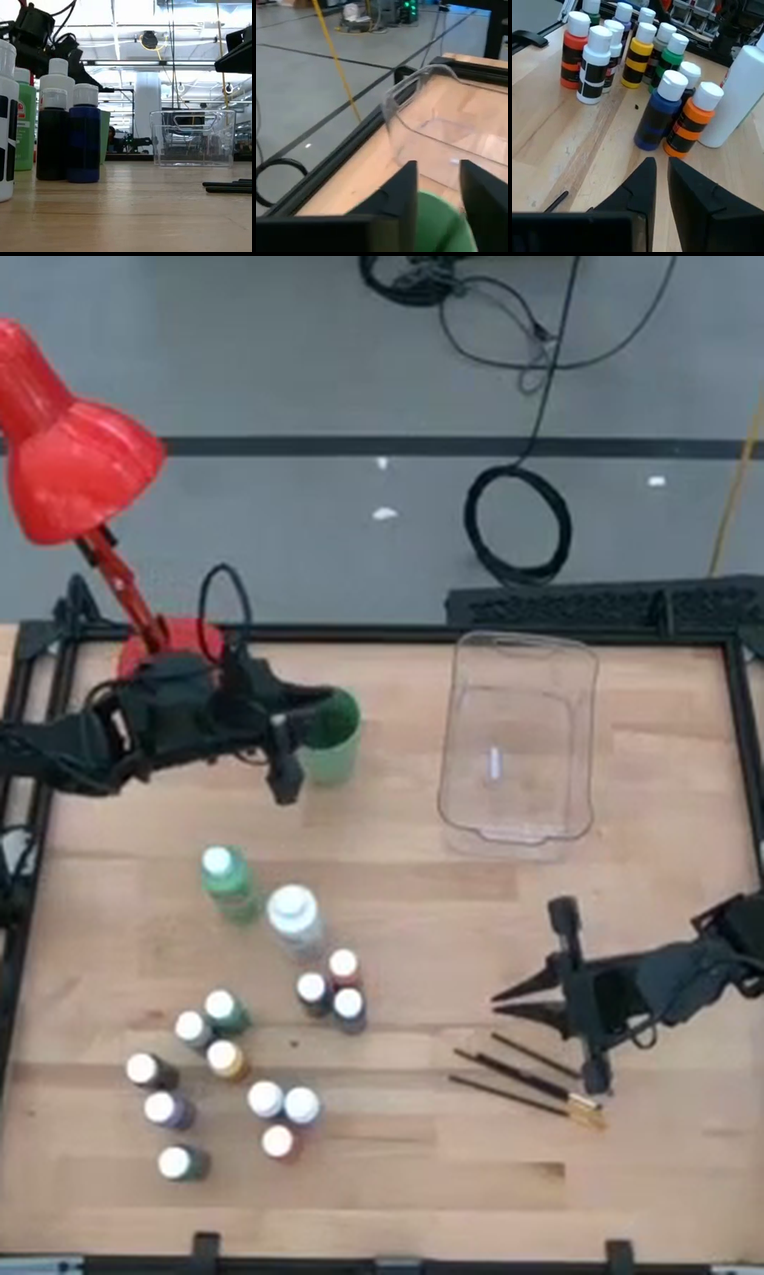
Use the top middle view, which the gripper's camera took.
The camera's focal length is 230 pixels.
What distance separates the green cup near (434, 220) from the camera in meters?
0.163 metres
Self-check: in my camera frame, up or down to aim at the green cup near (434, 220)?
down
